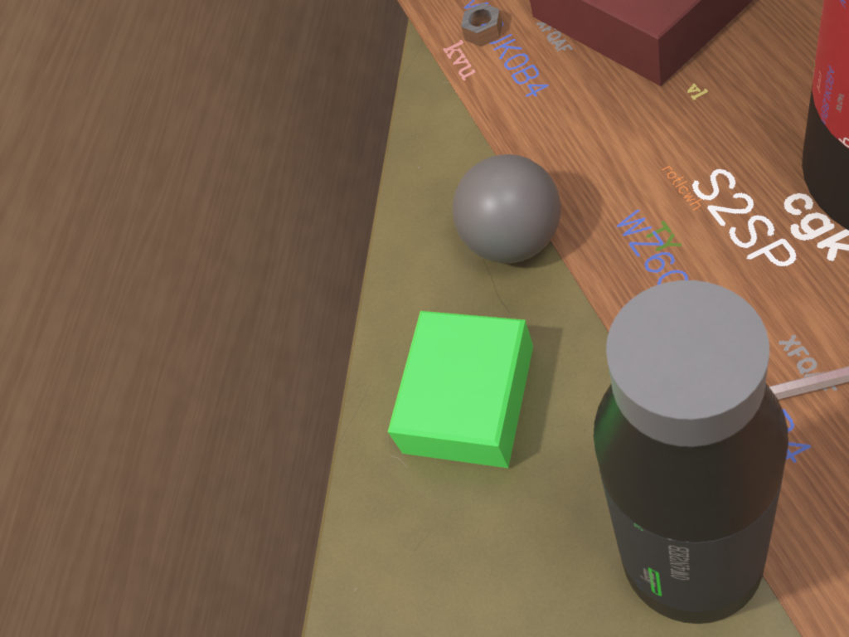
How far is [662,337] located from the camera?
0.604 ft

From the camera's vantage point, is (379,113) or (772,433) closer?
(772,433)

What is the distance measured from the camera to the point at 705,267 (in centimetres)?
34.3

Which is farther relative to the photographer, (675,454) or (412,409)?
(412,409)

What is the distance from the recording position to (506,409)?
313mm

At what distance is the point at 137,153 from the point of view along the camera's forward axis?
81.8cm

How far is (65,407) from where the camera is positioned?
717mm

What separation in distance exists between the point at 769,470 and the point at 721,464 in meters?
0.02

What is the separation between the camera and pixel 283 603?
1091mm

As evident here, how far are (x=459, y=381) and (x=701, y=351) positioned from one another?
146 millimetres

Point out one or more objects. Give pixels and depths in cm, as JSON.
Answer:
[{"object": "bottle", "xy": [691, 449], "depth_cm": 18.9}, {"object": "nut", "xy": [480, 18], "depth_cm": 43.0}]

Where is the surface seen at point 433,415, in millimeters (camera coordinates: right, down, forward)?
(3, 32, 316)

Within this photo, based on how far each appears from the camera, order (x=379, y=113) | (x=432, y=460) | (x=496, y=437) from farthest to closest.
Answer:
(x=379, y=113), (x=432, y=460), (x=496, y=437)

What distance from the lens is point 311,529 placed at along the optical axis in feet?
3.85

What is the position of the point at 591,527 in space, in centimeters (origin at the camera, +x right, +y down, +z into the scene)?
(5.4, 6.7, 30.6)

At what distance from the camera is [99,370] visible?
75.9 centimetres

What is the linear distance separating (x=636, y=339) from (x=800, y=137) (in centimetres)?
21.5

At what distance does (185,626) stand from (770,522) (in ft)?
2.47
